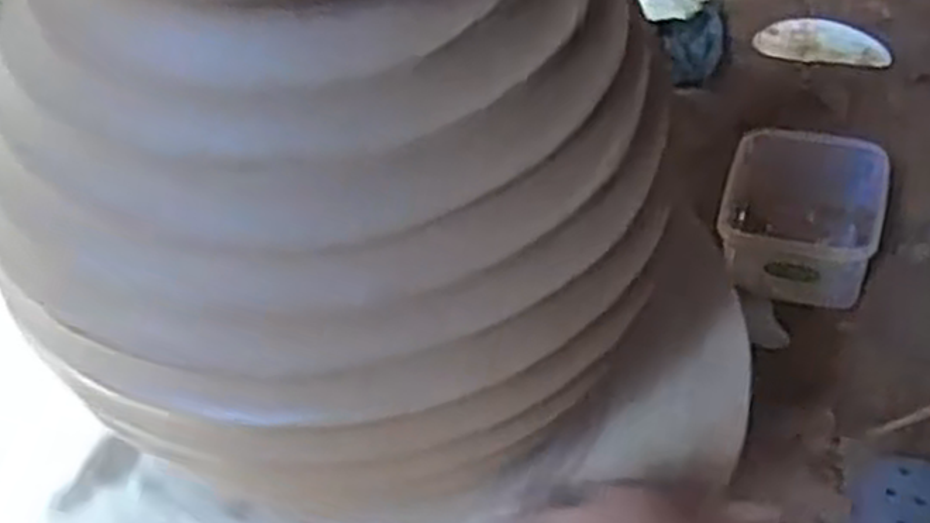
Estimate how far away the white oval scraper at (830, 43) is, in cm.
118.3
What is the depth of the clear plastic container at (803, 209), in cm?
97.3
